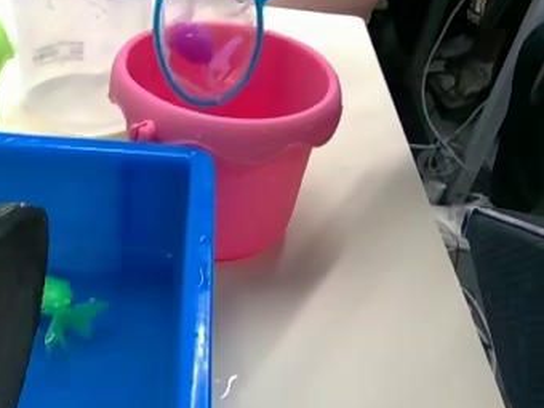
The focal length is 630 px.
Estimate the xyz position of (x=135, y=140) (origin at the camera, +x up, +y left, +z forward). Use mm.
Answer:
(29, 63, 288)

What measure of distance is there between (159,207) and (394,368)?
0.140 meters

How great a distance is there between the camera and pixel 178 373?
0.648 ft

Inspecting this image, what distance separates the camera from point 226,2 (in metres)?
0.330

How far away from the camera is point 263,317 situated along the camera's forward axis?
1.050ft

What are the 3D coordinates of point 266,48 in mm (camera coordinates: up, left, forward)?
(86, 4, 357)

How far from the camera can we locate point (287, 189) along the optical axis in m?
0.327

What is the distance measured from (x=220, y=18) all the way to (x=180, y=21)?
0.021 meters

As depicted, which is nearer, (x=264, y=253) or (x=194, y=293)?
(x=194, y=293)

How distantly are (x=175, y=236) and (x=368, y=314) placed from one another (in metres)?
0.116

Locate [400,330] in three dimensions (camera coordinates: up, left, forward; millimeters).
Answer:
(-67, -67, 333)

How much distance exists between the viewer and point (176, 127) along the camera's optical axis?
28.4 centimetres

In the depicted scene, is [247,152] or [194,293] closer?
[194,293]

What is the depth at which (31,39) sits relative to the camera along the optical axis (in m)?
0.411

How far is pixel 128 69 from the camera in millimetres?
320

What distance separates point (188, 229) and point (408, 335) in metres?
0.148

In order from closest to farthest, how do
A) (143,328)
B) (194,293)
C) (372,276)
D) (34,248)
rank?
(34,248) < (194,293) < (143,328) < (372,276)

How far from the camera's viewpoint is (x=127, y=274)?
11.74 inches

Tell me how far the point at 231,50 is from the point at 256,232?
0.098m

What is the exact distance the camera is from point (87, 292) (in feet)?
0.952

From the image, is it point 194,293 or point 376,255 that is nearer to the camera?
point 194,293

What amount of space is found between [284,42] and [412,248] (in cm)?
14.4

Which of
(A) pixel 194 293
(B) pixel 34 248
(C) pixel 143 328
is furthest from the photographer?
(C) pixel 143 328
